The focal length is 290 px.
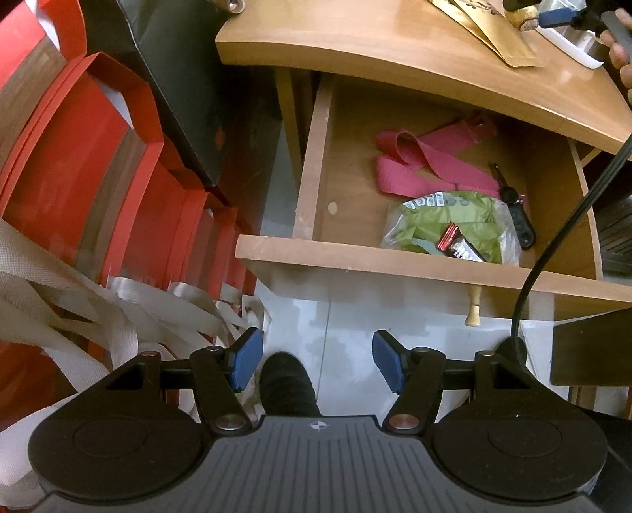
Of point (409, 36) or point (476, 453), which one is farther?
point (409, 36)

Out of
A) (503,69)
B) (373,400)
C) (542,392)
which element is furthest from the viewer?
(373,400)

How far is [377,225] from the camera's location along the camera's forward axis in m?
0.29

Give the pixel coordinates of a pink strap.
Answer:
(419, 166)

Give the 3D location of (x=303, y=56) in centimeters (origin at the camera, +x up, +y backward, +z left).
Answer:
(19.2, -21.1, 0.9)

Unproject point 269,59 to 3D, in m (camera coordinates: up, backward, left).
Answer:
(0.196, -0.218, 0.040)

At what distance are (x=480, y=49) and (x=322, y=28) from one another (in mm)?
169

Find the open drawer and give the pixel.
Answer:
(312, 174)

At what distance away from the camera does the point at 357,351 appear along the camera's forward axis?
59.8 cm

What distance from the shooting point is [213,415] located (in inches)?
2.48

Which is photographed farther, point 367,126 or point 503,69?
point 367,126

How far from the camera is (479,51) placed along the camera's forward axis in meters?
0.21

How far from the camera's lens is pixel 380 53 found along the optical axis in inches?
7.99

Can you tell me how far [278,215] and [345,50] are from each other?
19.03 inches

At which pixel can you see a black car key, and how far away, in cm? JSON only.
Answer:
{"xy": [518, 217], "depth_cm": 29.7}

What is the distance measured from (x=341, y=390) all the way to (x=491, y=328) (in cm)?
36.8

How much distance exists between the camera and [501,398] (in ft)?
0.20

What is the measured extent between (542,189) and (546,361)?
0.48 m

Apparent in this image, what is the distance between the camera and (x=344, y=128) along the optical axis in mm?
325

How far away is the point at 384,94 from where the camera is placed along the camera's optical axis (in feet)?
1.12
